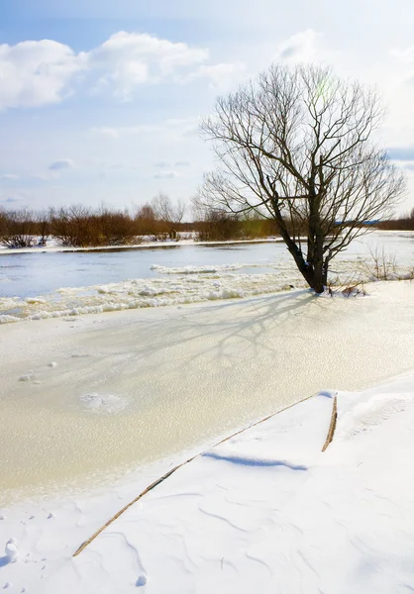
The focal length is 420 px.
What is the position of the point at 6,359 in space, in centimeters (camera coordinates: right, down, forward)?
(-235, 74, 493)

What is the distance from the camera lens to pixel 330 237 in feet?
32.6

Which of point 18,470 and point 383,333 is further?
point 383,333

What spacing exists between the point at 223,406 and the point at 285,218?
670 centimetres

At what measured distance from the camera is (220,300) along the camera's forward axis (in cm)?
883

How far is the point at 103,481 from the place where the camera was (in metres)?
2.57

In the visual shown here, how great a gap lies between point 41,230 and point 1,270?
22118 mm

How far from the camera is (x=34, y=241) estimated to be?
116 ft

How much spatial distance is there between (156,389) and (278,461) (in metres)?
1.98

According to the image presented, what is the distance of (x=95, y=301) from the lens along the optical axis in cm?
877

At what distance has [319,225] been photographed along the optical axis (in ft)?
28.7

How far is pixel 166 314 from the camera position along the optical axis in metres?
7.24

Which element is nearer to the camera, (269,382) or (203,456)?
(203,456)

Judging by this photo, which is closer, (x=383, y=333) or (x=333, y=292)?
(x=383, y=333)

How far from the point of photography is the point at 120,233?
34938 mm

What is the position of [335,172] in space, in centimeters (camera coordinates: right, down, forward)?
(254, -246, 833)

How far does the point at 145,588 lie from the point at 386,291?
875 centimetres

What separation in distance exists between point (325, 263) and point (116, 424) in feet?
22.8

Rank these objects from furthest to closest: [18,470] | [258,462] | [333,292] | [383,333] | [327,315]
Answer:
[333,292] > [327,315] > [383,333] > [18,470] > [258,462]

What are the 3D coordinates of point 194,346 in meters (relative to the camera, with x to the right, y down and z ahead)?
(-0.16, 0.63, 5.31)

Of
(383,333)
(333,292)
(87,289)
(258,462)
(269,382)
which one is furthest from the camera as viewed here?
(87,289)

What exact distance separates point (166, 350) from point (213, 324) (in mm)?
1418

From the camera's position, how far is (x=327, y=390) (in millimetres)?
3404
